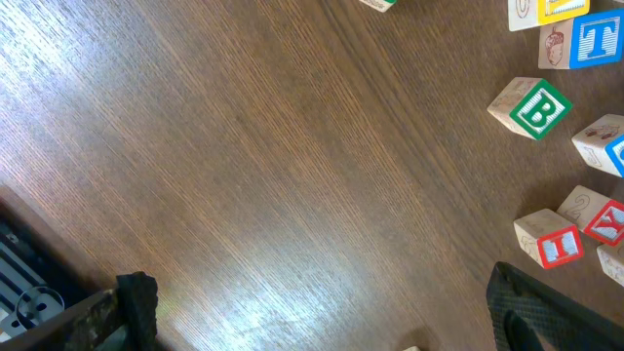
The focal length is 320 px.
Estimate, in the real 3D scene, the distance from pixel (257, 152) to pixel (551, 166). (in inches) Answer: 9.3 in
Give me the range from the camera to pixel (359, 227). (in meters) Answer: 0.276 m
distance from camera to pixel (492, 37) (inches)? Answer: 8.9 in
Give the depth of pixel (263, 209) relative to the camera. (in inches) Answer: 10.8 in
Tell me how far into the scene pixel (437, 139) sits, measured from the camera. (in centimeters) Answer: 25.0 cm
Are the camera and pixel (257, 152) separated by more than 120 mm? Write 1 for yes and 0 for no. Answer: 1
